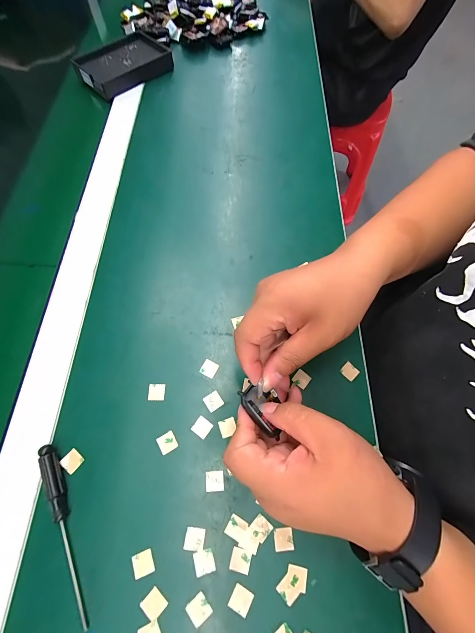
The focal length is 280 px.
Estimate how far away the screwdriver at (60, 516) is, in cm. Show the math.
Edge pixels: (40, 447), (88, 626)
Actual size across the view ~ 14.8 cm
Size in pixels = sqrt((88 - 40)**2 + (626 - 447)**2) = 185 px
Depth = focal length * actual size / size in pixels = 280 * 14.8 / 185 = 22.4 cm
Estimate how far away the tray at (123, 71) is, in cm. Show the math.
Edge pixels: (84, 83), (163, 45)
Actual size across the view ~ 14.4 cm
Size in pixels = sqrt((163 - 84)**2 + (83 - 45)**2) = 88 px
Depth = focal length * actual size / size in pixels = 280 * 14.4 / 88 = 45.8 cm
